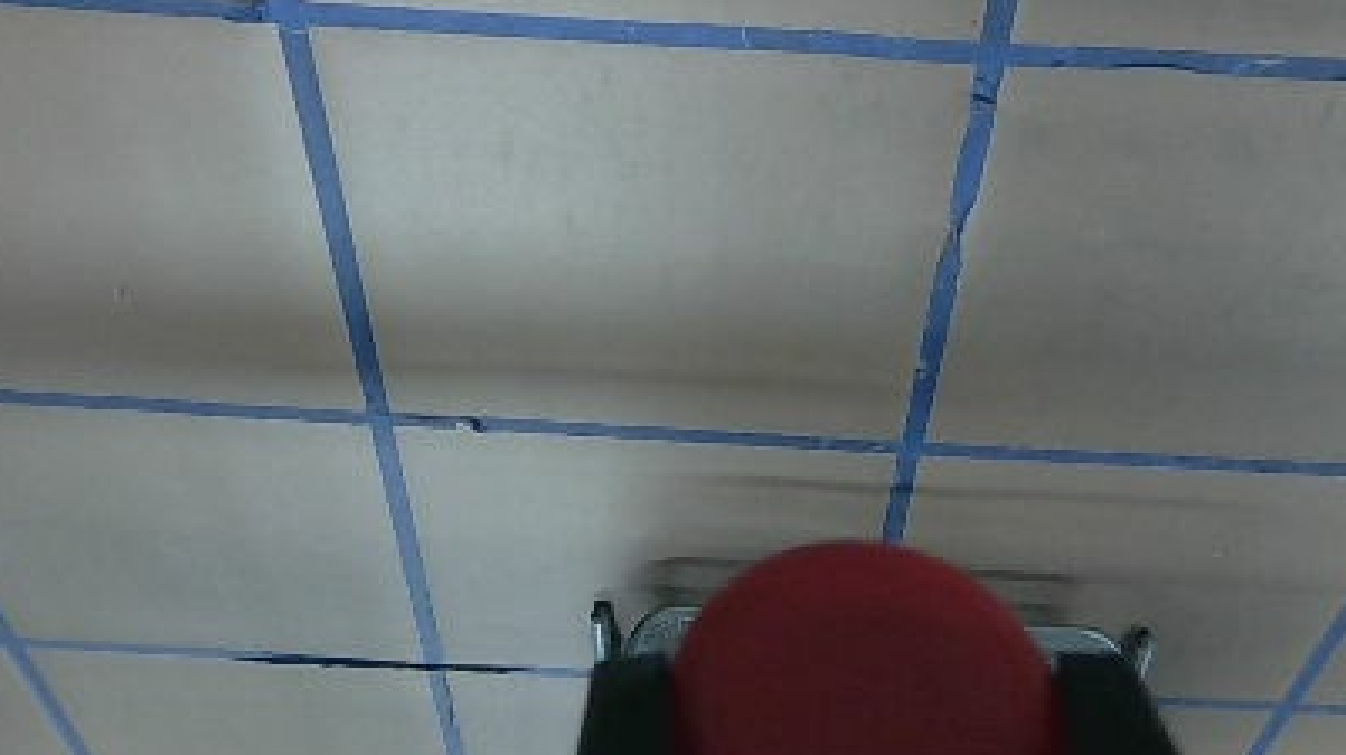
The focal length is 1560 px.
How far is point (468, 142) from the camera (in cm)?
57.0
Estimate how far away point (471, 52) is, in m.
0.54
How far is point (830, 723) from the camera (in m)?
0.14
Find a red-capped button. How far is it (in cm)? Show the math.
Pixel: (867, 702)
Edges: (679, 748), (1062, 748)
Size in pixels = 1062 − 679 = 383 px
Physical size ≈ 3.4 cm
Depth = focal length × physical size ÷ size in pixels = 1560 × 3.4 ÷ 383 = 13.8 cm
